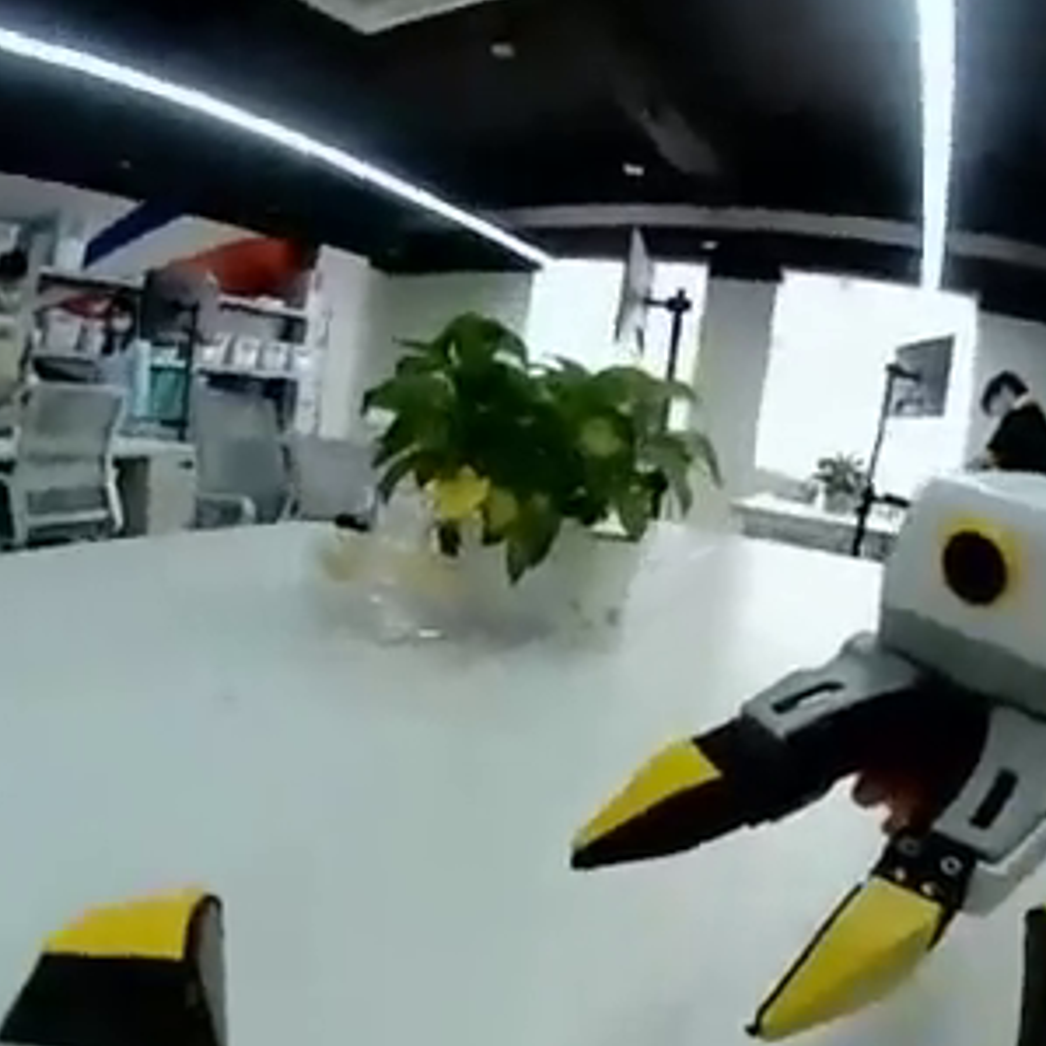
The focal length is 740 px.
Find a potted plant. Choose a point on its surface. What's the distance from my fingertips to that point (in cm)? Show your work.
Where the fingertips would meet: pixel (618, 857), depth ≈ 12.4 cm
Potted plant: pixel (554, 460), depth ≈ 71.6 cm
Forward = object depth - fingertip depth = 71.6 - 12.4 = 59.2 cm
Right of the fingertips ≈ -7.4 cm
Down from the fingertips ≈ -16.0 cm
Total distance = √(forward² + right² + down²) = √(59.2² + (-7.4)² + (-16.0)²) = 61.8 cm
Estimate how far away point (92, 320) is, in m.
4.09
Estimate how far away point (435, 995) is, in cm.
24.9
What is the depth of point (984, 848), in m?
0.17
